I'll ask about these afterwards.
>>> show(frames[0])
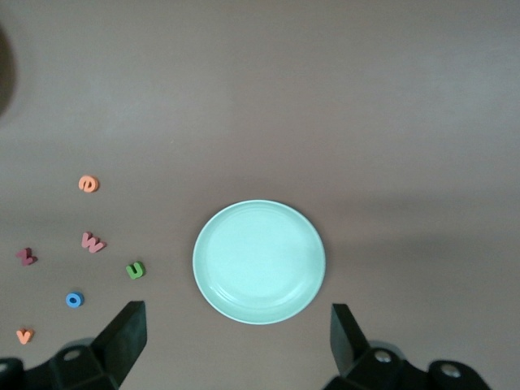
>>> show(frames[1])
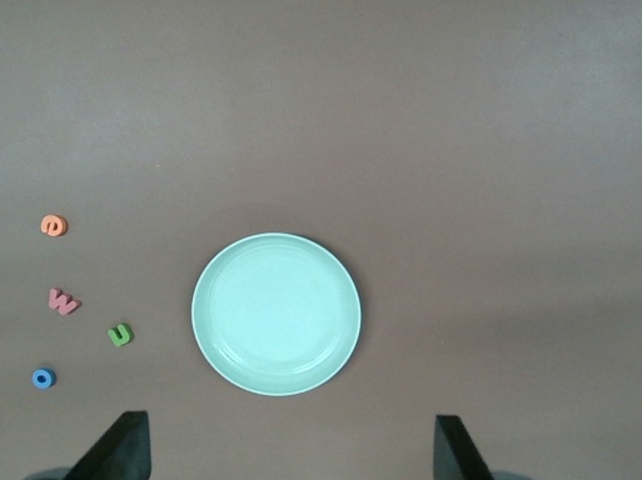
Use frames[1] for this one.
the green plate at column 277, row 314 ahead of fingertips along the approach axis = 42.1 centimetres
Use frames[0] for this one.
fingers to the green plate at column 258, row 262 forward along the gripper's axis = 32.5 centimetres
